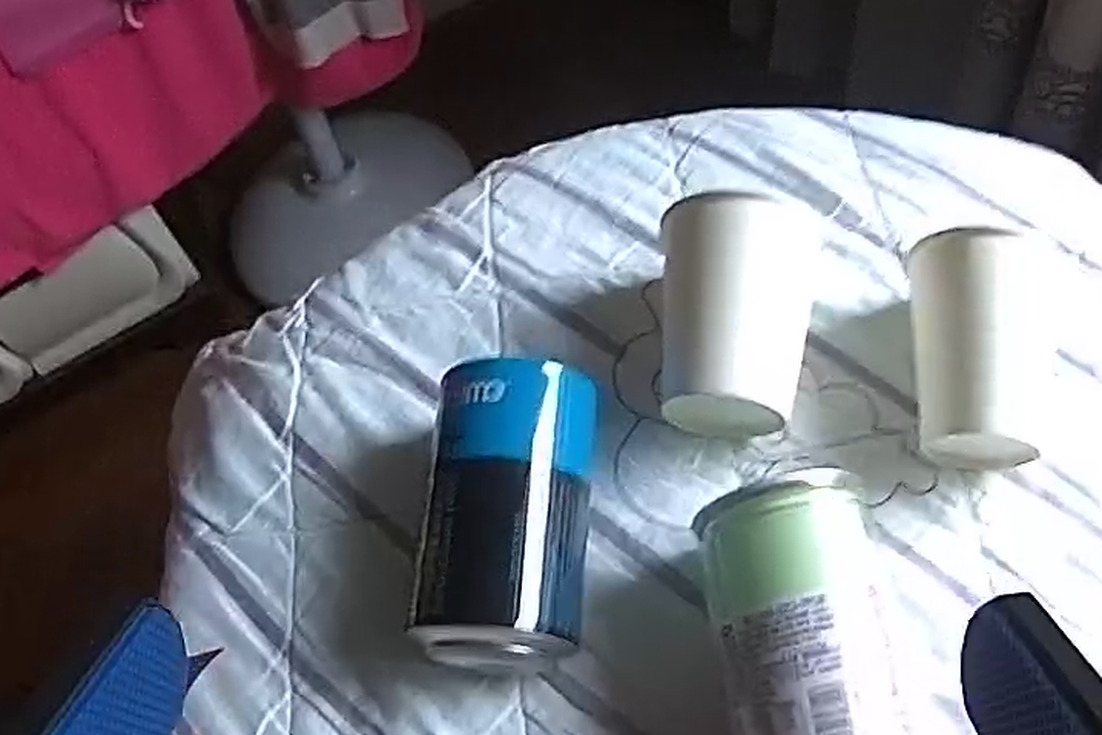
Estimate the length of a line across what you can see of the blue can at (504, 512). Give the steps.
Real span ≈ 5.9 cm
Endpoints: (426, 507), (587, 519)
Span in pixels = √((587 - 426)² + (519 - 507)²) = 161 px
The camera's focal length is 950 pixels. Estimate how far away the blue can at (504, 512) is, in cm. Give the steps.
Depth = focal length · real span / span in pixels = 950 · 5.9 / 161 = 34.8 cm
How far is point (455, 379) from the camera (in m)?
0.371
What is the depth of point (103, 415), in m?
1.299
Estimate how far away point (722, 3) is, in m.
1.530
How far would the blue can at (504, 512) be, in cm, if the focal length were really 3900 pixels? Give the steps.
Depth = focal length · real span / span in pixels = 3900 · 5.9 / 161 = 142.9 cm
